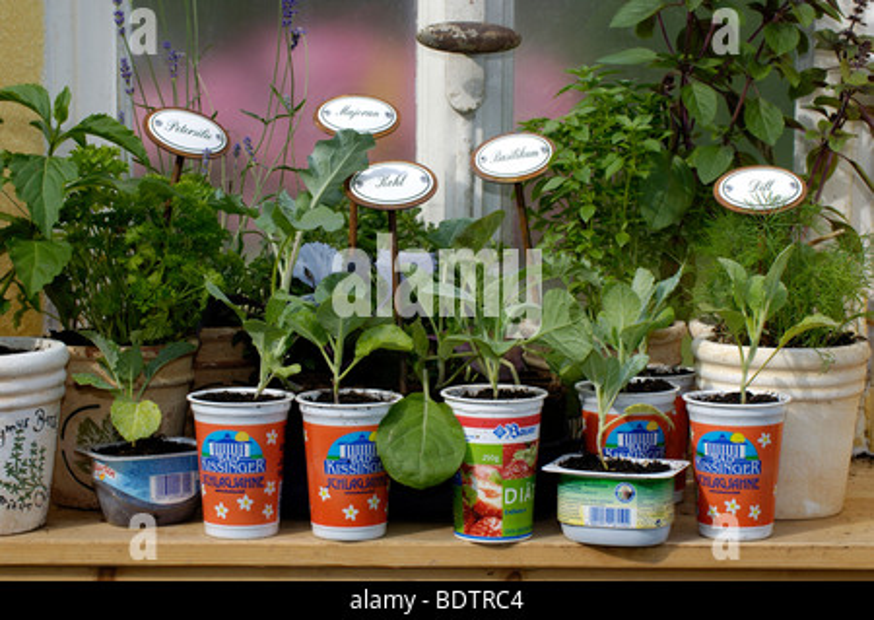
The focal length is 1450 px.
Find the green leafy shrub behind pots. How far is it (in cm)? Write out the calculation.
Location: (614, 179)
Opposite edges: (597, 67), (628, 278)
Size in pixels = √((628 − 597)² + (278 − 67)²) = 213 px
Real size ≈ 18.4 cm
Distance = focal length × real size / size in pixels = 1450 × 18.4 / 213 = 125.3 cm
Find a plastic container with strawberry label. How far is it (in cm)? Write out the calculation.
Location: (496, 465)
Opposite edges: (494, 541), (498, 401)
Size in pixels = √((498 − 494)² + (541 − 401)²) = 140 px
Real size ≈ 10.1 cm
Distance = focal length × real size / size in pixels = 1450 × 10.1 / 140 = 104.6 cm
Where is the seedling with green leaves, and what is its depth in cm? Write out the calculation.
Location: (457, 352)
Opposite edges: (403, 482), (502, 214)
Size in pixels = √((502 − 403)² + (482 − 214)²) = 286 px
Real size ≈ 20.9 cm
Distance = focal length × real size / size in pixels = 1450 × 20.9 / 286 = 106.0 cm
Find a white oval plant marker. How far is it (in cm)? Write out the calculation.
Location: (515, 168)
Opposite edges: (509, 135), (527, 249)
Size in pixels = √((527 − 509)² + (249 − 135)²) = 115 px
Real size ≈ 9.2 cm
Distance = focal length × real size / size in pixels = 1450 × 9.2 / 115 = 116.0 cm
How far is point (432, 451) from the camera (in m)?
1.034
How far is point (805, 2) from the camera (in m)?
1.268
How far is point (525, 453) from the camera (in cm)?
105.4
